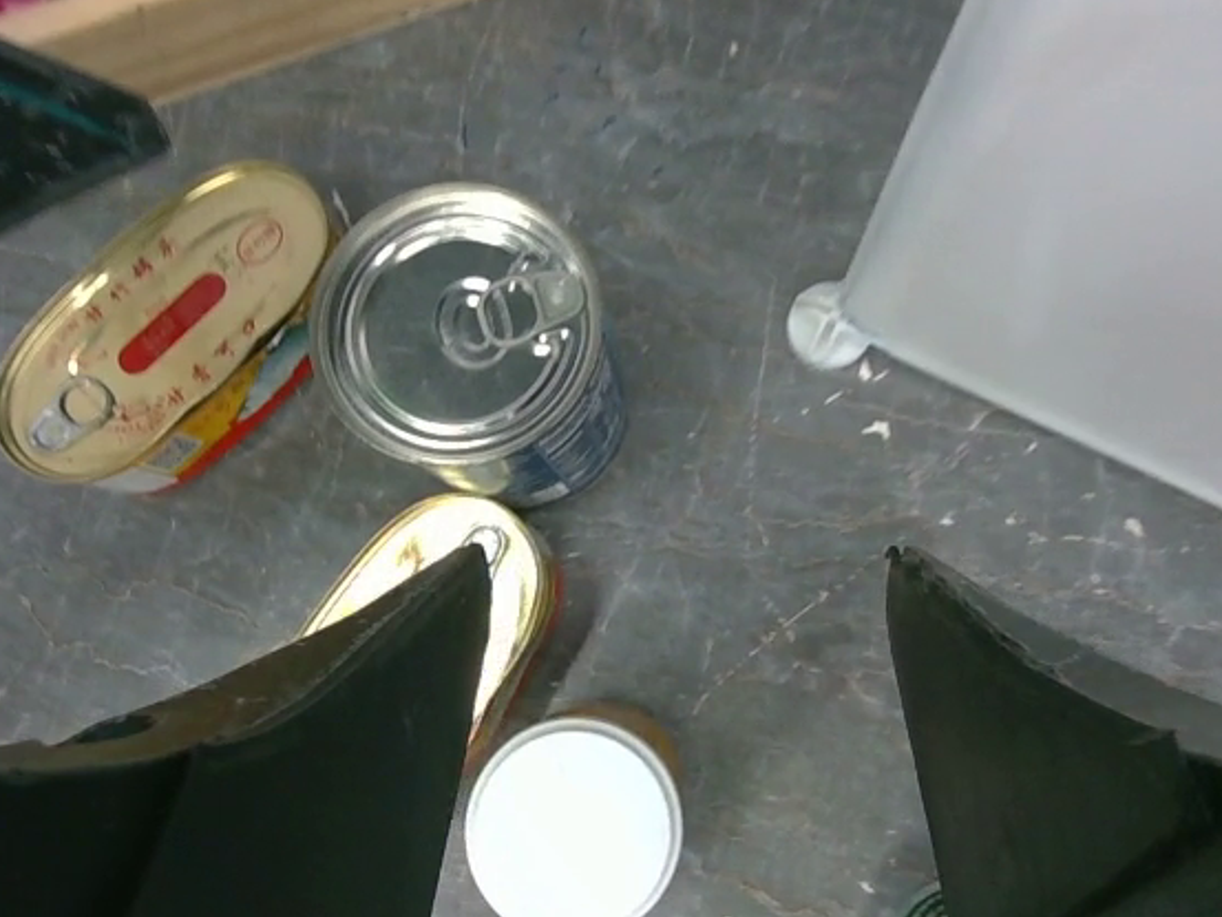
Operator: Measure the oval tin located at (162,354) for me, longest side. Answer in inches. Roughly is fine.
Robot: The real-world length of the oval tin located at (162,354) comes to approximately 6 in.
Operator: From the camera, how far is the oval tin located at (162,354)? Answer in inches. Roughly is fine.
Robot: Along the camera's viewing axis, the oval tin located at (162,354) is 13 in out.
